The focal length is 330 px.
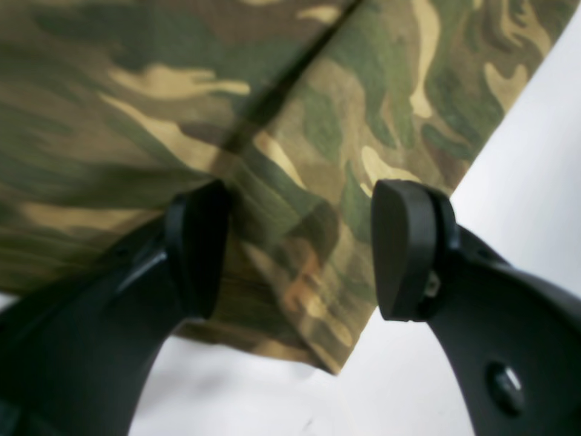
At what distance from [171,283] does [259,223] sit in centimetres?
4.8

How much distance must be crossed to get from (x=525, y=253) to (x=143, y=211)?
211 millimetres

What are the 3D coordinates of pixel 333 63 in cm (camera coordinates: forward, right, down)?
(12.3, 1.6, -5.8)

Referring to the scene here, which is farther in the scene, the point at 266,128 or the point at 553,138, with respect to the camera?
the point at 553,138

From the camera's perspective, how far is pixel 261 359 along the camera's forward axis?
5.89 inches

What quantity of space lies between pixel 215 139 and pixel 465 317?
0.326ft

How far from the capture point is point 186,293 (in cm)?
8.5

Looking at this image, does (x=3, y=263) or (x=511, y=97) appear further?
(x=511, y=97)

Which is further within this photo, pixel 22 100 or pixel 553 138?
pixel 553 138

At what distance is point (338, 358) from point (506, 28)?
17.2 cm

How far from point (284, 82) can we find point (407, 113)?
58 millimetres

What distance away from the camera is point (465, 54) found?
0.146 meters

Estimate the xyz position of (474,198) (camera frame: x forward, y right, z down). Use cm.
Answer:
(17.5, 10.1, -1.0)

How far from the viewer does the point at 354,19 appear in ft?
0.406

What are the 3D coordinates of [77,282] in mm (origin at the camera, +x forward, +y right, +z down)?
(66, -41, 13)

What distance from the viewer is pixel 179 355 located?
5.53 inches

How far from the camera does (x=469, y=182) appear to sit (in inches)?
6.77

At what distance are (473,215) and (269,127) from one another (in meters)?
0.127

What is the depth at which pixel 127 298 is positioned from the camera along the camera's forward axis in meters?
0.070

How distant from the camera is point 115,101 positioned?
112mm

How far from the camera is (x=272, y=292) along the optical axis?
0.133 metres
